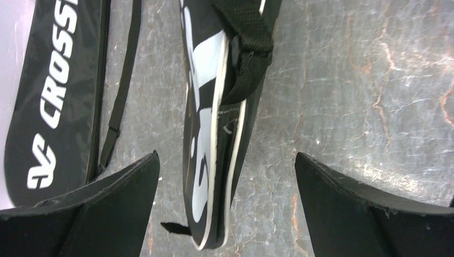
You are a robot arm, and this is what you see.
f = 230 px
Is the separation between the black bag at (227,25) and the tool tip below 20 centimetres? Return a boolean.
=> True
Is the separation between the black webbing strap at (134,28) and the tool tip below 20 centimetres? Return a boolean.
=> False
